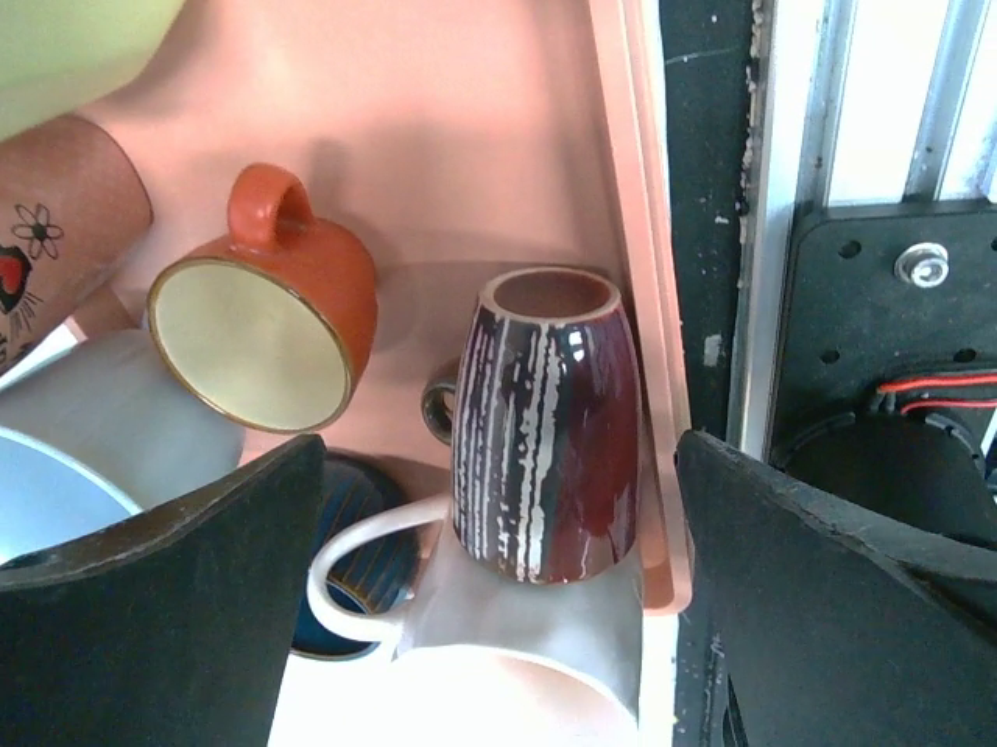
The pink tray at <631, 187> sits 76 mm from the gripper's fingertips.
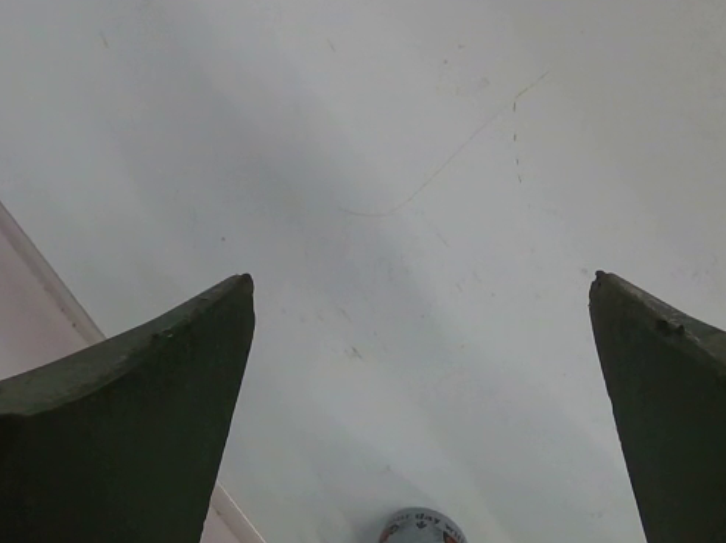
The printed mug sits 322 mm from the gripper's fingertips.
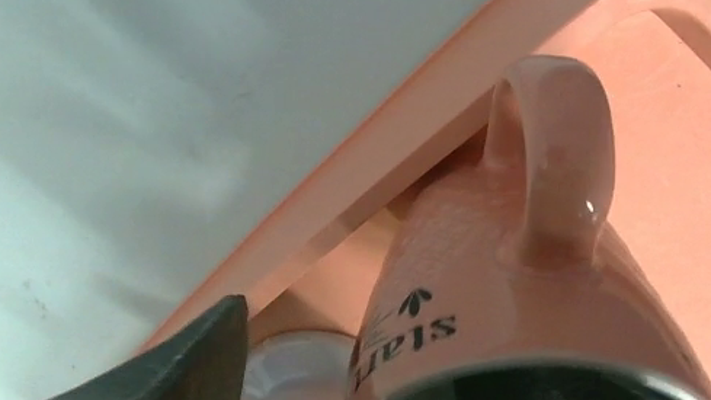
The orange tray at <358, 181> sits 34 mm from the gripper's fingertips.
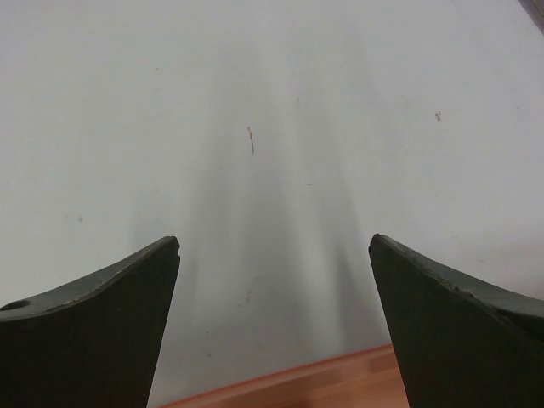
The tray at <280, 391> sits 74 mm from the gripper's fingertips.
